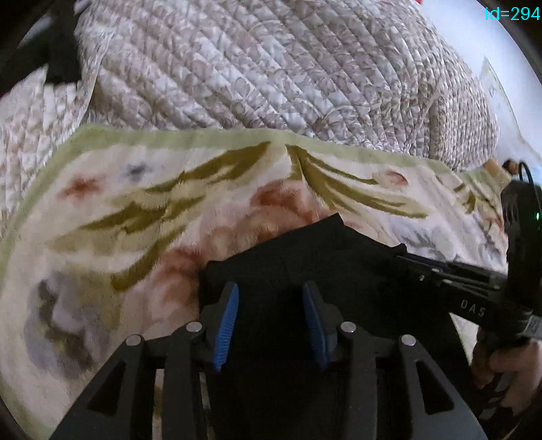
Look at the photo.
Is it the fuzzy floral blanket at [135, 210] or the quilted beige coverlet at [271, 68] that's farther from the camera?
The quilted beige coverlet, it's more distant.
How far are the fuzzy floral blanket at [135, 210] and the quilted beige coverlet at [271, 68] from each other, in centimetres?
Just about 33.7 cm.
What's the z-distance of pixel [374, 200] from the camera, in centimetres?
26.4 cm, roughly.
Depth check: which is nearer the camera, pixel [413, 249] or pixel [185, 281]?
Should be pixel [185, 281].
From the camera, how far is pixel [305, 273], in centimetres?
Looks like 13.7 cm.
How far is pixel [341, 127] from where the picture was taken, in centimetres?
39.0 cm from the camera.
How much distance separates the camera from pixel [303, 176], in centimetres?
26.3 cm, roughly.
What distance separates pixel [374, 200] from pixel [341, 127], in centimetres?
I get 22.2 cm.
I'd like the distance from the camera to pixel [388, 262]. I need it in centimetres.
I'd say 16.1 cm.
